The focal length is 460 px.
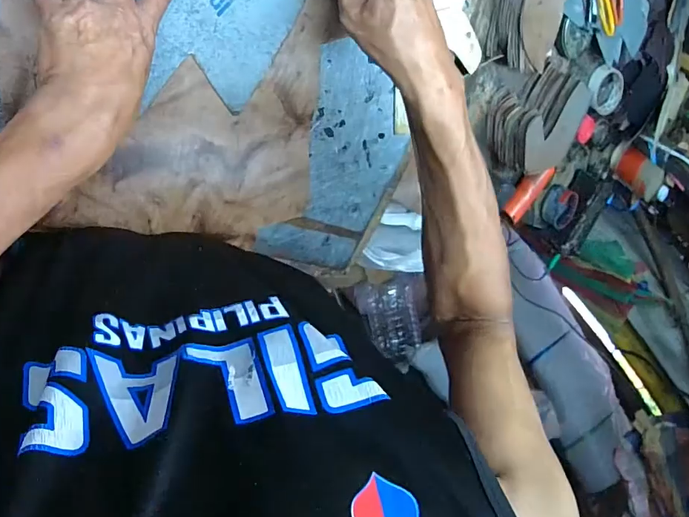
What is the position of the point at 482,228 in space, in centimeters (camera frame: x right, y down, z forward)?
(11.2, -2.0, 35.5)

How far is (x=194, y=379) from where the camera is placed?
0.776ft

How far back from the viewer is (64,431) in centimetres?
18.4

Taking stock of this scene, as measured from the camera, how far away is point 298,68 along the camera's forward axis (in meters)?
0.376

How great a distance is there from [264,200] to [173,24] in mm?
185

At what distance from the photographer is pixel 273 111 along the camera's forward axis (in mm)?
394

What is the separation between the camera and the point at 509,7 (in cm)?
45.4

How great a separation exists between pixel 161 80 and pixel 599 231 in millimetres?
1050

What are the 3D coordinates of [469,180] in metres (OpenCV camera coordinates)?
(0.097, -0.055, 0.338)

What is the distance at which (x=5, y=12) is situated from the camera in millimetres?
232

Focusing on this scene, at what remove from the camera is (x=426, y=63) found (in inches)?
11.63

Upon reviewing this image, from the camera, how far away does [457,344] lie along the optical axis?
0.386 meters

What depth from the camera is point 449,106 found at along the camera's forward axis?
0.307 metres

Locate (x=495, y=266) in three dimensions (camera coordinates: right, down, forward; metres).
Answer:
(0.128, 0.010, 0.368)
